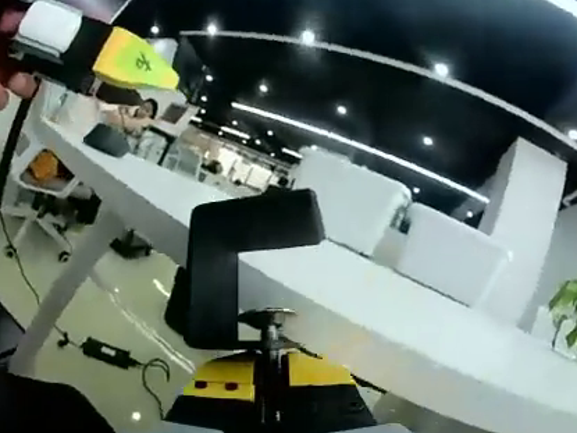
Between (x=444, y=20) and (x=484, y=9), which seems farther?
(x=444, y=20)

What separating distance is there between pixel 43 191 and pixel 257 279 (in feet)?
4.62

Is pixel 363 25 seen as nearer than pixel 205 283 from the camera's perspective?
No

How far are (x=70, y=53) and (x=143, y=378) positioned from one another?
3.616ft

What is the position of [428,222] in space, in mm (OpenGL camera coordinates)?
(467, -20, -896)

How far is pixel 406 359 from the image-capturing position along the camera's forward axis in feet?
0.38

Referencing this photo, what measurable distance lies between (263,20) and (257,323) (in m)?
4.05

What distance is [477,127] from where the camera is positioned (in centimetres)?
324.1

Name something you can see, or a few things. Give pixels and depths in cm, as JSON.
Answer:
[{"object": "black C-shaped clamp fixture", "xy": [234, 254], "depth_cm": 10.7}, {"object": "metal screw", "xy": [264, 323], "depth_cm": 10.2}]

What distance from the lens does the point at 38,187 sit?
98.0 cm

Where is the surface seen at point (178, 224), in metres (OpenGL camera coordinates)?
(-0.067, -0.005, -0.171)

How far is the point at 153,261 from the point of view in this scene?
2.05m

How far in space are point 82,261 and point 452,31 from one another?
10.291 feet

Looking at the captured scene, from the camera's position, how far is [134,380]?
81.8 cm

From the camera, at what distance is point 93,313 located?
104.7cm

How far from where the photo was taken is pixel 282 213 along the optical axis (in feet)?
0.35

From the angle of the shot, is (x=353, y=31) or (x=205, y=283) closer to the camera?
(x=205, y=283)

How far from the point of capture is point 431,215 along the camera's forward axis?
2.923 feet
